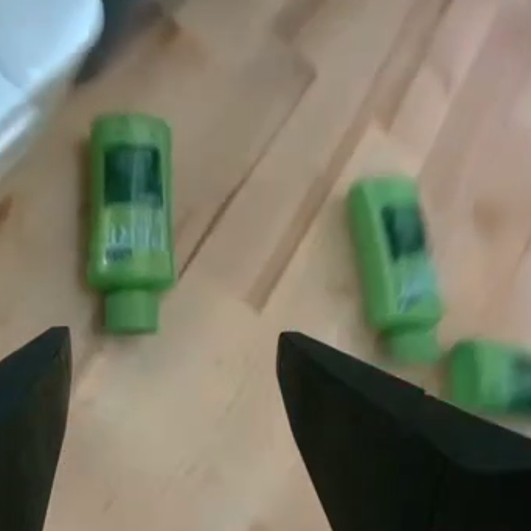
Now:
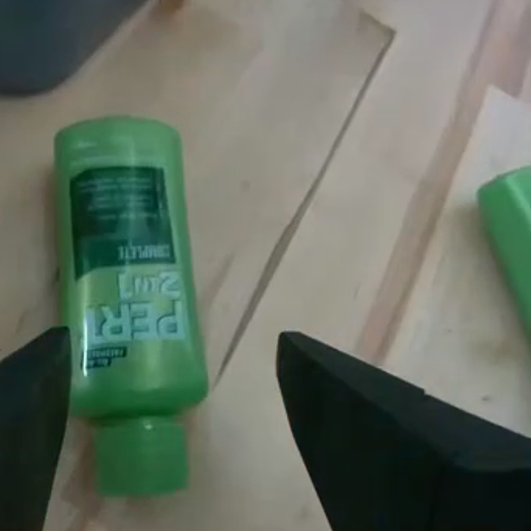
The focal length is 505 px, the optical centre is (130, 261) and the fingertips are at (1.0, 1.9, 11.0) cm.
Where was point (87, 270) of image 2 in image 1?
[111, 204]
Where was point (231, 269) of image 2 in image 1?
[192, 217]
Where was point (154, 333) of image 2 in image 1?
[147, 245]
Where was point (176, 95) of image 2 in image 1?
[168, 98]
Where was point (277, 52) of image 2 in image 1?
[237, 77]
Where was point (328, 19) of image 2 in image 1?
[274, 58]
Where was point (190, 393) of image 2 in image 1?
[163, 281]
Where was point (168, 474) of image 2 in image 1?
[147, 323]
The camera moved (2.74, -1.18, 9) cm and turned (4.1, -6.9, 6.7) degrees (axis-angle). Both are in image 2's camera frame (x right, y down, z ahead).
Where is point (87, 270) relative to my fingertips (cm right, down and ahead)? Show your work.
In image 1: (111, 204)
Lens distortion: small
Corrected for the turn = (111, 204) rotated by (-4.1, 6.9, -6.7) degrees = (167, 239)
Parallax in x = 167 - 87 = 80 px
Pixels from centre = 167 - 130 = 37 px
Depth = (focal length * move right - pixels from centre * move ahead) / parallax = (505 * 2.74 - 37 * 9) / 80 = (1383.7 - 333) / 80 = 1050.7 / 80 = 13.1 cm
Right of the camera = (x - centre x) * depth / focal length = (87 - 130) * 13.1 / 505 = -1.1 cm
Down from the camera = (y - centre y) * depth / focal length = (270 - 261) * 13.1 / 505 = 0.2 cm
From the fingertips = (right, down, depth) - fingertips = (-1.1, 0.2, 13.1) - (1.0, 1.9, 11.0) = (-2.1, -1.7, 2.1) cm
Would closing now pinch that exact spot? no
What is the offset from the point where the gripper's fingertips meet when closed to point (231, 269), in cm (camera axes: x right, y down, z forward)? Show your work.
In image 1: (192, 217)
Lens distortion: small
Corrected for the turn = (192, 217) rotated by (-4.1, 6.9, -6.7) degrees = (251, 242)
Parallax in y = 242 - 269 = -27 px
Pixels from centre = 242 - 261 = -19 px
Depth = (focal length * move down - pixels from centre * move ahead) / parallax = (505 * (-1.18) - (-19) * 9) / (-27) = (-595.9 - (-171)) / (-27) = -424.9 / (-27) = 15.7 cm
Right of the camera = (x - centre x) * depth / focal length = (231 - 130) * 15.7 / 505 = 3.1 cm
Down from the camera = (y - centre y) * depth / focal length = (269 - 261) * 15.7 / 505 = 0.2 cm
From the fingertips = (right, down, depth) - fingertips = (3.1, 0.2, 15.7) - (1.0, 1.9, 11.0) = (2.1, -1.7, 4.7) cm
Would closing now pinch that exact spot? no
